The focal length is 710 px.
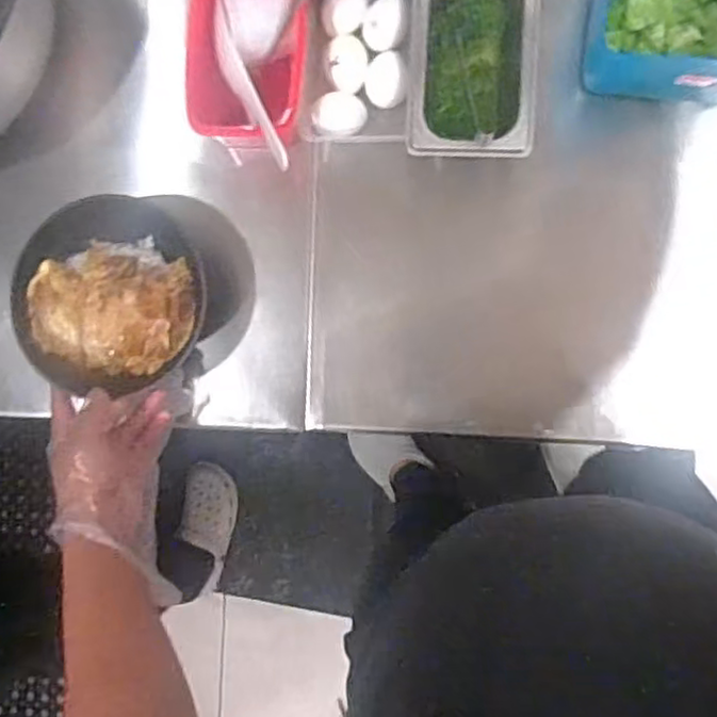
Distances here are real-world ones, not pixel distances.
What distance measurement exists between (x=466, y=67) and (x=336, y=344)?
11.11 inches

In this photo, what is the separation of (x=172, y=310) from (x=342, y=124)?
0.236 m

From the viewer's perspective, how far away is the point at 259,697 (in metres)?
1.518

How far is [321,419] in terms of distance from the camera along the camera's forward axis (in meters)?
0.696

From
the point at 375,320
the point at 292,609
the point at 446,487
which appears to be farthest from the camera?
the point at 292,609

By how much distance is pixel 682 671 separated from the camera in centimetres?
46.6

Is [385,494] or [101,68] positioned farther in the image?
[385,494]

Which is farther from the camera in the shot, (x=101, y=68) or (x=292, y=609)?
(x=292, y=609)

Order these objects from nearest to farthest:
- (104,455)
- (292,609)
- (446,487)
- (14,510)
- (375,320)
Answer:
(104,455) → (375,320) → (14,510) → (446,487) → (292,609)

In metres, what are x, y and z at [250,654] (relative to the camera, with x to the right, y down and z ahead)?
(-0.230, 0.618, 1.524)

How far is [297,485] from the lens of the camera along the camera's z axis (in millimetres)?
1499

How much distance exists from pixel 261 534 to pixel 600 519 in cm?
108.7

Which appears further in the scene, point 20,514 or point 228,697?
point 228,697

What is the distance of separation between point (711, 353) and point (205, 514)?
1172mm

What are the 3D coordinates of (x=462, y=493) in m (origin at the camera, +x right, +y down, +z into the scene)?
(0.190, 0.250, 1.379)

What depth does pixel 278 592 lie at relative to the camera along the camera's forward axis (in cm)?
153.0

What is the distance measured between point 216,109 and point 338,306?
0.216 m

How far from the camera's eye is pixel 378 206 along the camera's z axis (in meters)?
0.710

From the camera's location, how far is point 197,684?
148.4 centimetres

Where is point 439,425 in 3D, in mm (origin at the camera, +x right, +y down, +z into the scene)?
(73, 61, 682)

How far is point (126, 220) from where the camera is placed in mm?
655

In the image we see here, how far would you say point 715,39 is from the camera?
0.603 metres

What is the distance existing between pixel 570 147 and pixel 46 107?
22.40 inches
